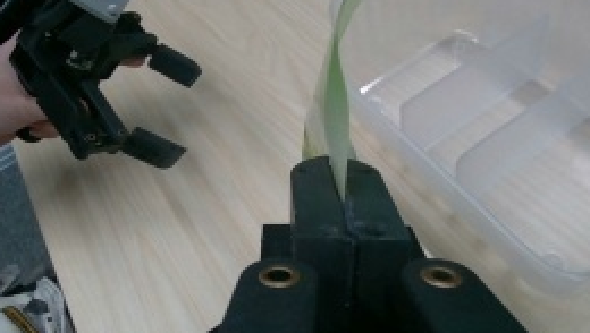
From the camera, how far is the spot at (282,10) (mm)? Leave out the unit.
493
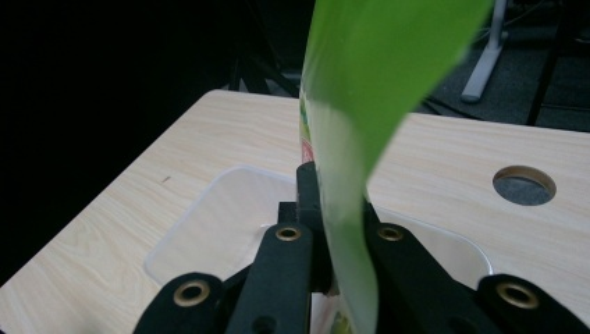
From the camera, how far is the spot at (483,100) (mm)? Leave out the unit.
1267
